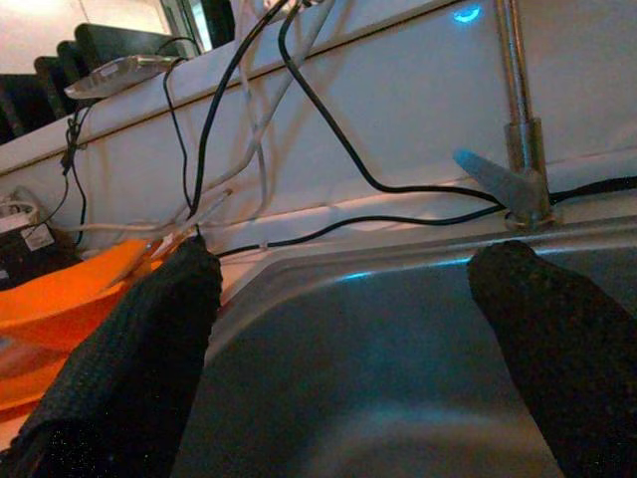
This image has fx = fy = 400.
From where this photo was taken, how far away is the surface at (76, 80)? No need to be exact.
Approximately 58 centimeters.
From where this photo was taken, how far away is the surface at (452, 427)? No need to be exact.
Approximately 35 centimeters.
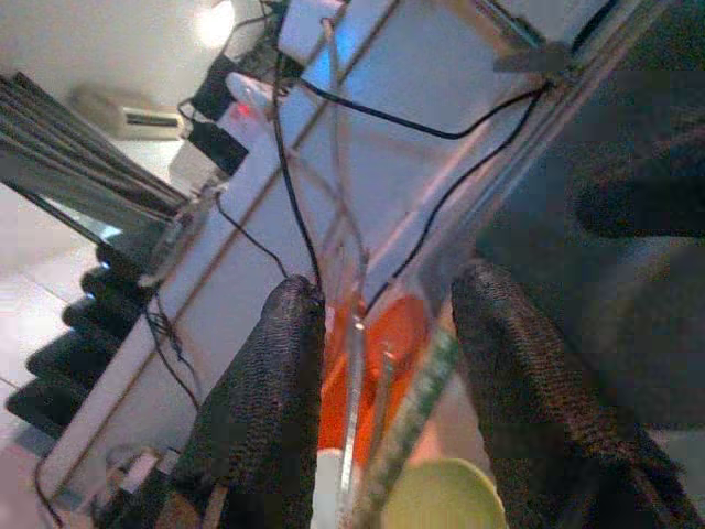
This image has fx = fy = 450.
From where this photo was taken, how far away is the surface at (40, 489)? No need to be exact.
Approximately 63 centimeters.
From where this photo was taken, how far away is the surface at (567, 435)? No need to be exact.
Approximately 6 centimeters.
